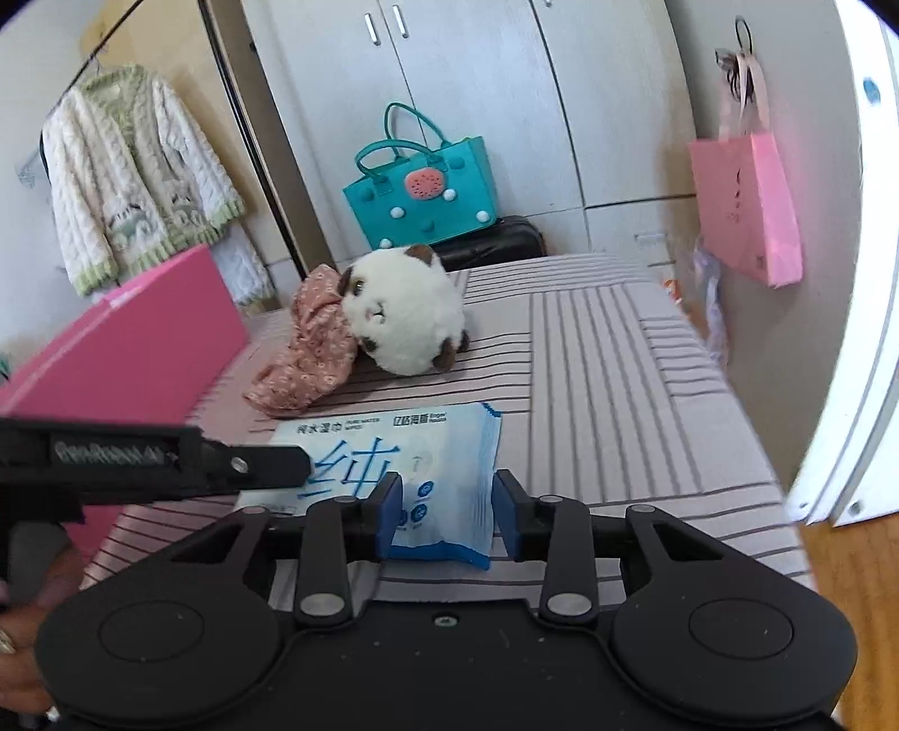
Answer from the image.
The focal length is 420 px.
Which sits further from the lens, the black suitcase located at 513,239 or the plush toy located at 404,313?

the black suitcase

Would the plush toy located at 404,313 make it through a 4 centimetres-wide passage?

nope

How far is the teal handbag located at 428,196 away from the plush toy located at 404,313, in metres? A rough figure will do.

0.70 metres

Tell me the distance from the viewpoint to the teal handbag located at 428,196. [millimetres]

819 millimetres

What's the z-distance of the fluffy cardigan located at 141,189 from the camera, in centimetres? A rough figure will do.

80 centimetres

